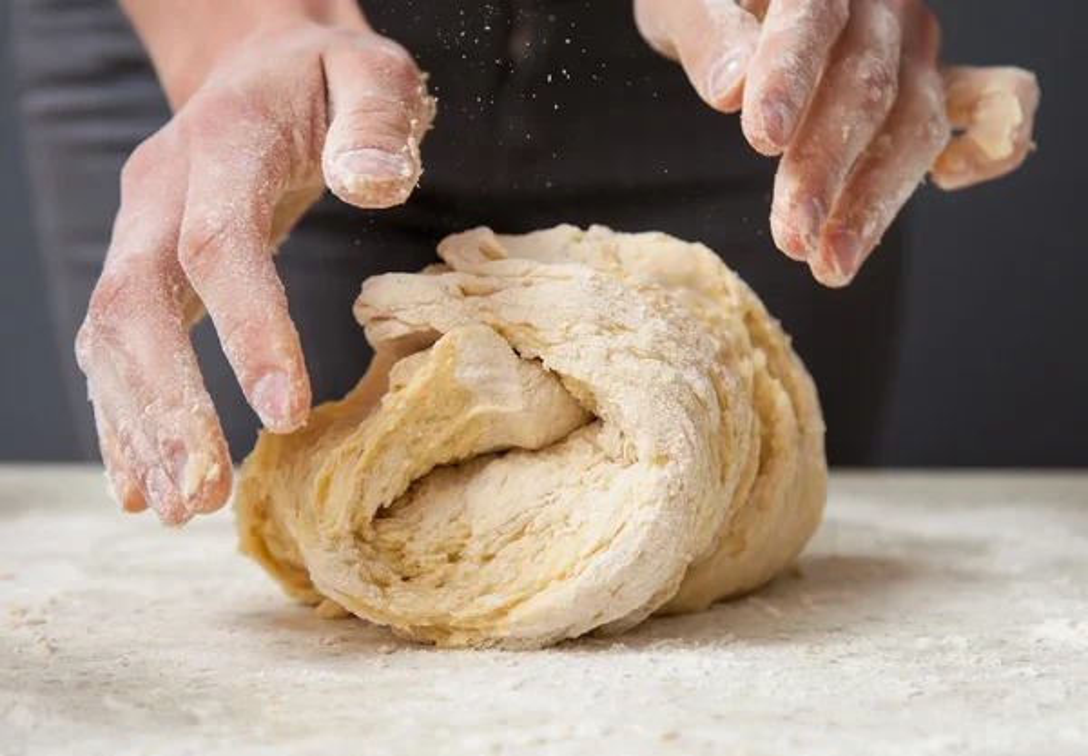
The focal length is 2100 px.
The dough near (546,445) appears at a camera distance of 0.732 meters.
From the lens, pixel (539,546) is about 0.708 meters away.
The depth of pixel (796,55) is 0.718 meters.
